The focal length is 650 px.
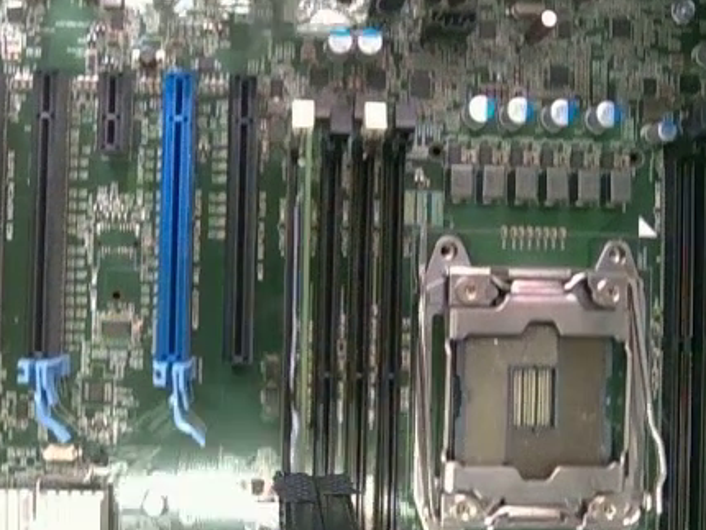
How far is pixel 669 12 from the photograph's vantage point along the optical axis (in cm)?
22.8

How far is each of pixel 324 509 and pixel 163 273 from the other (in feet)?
0.33

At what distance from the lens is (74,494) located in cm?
19.6

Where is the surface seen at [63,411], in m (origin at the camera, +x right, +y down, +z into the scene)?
(-0.093, 0.047, 0.200)

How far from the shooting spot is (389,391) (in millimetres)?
213

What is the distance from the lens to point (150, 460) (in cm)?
20.4

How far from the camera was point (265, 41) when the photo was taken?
20.9 cm

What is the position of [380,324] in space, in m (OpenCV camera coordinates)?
(0.008, 0.019, 0.212)

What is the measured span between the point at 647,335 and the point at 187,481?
15.9 centimetres

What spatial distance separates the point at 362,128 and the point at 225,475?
12.0 centimetres

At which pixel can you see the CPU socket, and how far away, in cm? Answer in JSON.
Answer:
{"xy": [534, 384], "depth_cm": 21.8}

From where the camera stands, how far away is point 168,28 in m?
0.20

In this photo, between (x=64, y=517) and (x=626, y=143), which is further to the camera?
(x=626, y=143)

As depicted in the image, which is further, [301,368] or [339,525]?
[301,368]

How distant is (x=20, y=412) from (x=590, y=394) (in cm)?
18.6

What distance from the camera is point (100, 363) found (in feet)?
0.66

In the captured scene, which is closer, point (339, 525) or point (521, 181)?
point (339, 525)

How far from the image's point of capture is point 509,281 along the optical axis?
0.708 ft

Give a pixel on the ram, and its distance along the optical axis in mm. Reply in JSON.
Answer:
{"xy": [294, 284], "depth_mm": 209}
